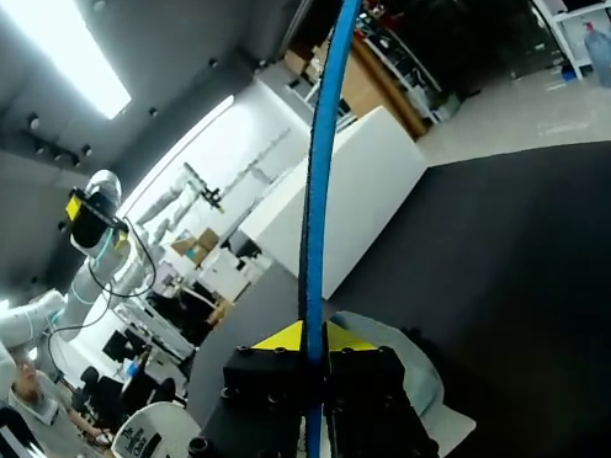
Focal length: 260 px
From the lens, the surface at column 318, row 333 is about 0.09 m away.
The distance from the camera to the surface at column 351, row 68 is 2.79 m.
The range from the camera to the surface at column 168, row 118 is 4.10 m.
